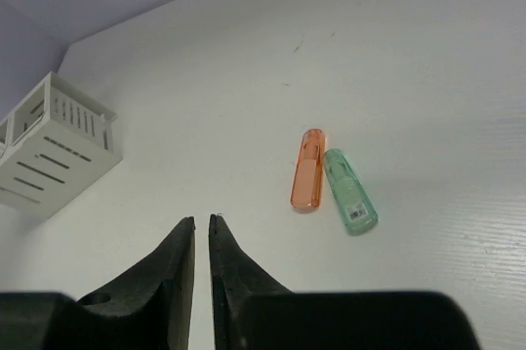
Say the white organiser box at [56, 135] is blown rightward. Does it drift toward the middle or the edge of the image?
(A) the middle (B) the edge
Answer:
A
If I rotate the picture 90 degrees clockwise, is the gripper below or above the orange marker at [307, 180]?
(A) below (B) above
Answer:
B
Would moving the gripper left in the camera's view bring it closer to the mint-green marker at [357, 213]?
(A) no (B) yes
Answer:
A
